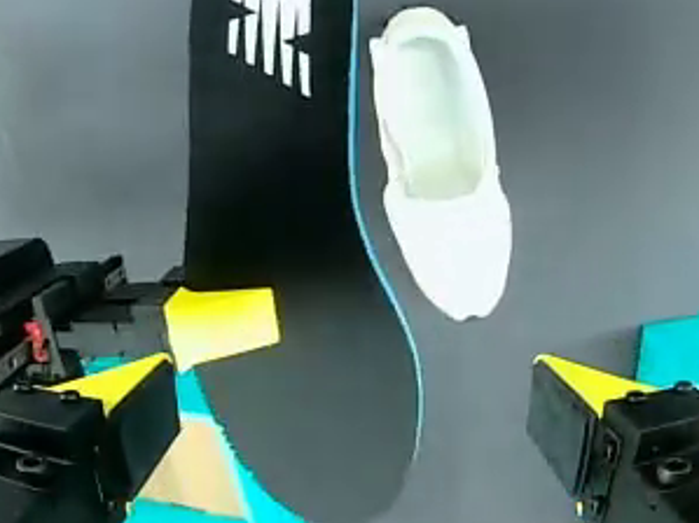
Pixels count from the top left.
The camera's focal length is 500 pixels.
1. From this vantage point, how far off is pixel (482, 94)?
0.363 m
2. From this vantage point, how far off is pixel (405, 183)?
0.377 m
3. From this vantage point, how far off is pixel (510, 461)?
0.560 m
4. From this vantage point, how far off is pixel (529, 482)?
0.566 m
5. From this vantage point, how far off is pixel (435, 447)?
0.569 m
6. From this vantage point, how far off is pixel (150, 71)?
0.491 m
